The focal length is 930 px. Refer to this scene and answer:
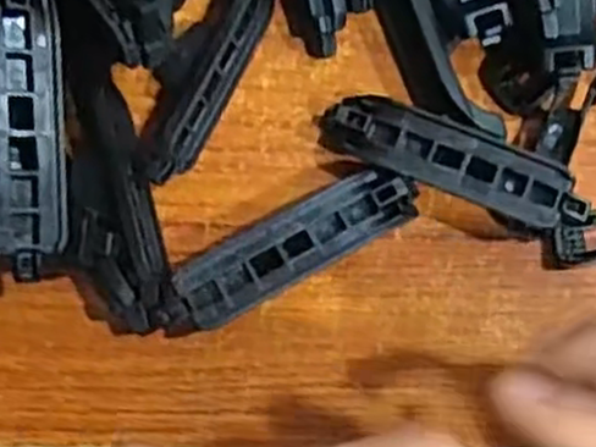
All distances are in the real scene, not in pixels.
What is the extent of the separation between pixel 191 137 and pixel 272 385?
0.07 m

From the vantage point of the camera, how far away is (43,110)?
23.9cm

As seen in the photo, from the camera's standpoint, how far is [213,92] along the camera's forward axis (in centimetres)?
27.0

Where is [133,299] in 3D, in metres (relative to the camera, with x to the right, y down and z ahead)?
(-0.041, 0.021, 0.247)

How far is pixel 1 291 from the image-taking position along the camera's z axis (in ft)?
0.87

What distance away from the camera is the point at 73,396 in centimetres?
25.8

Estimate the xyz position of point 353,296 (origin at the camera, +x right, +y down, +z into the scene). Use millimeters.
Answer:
(16, 21, 259)

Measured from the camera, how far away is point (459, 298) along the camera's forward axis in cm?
25.7

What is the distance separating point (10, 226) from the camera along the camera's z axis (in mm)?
236

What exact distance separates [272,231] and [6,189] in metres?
0.07

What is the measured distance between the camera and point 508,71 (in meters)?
0.26

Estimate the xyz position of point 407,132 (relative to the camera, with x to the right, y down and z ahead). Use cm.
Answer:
(3.1, -2.4, 25.5)

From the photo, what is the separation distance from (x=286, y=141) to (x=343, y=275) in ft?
0.14

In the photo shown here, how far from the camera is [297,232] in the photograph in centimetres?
25.0

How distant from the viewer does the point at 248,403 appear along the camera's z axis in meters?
0.25
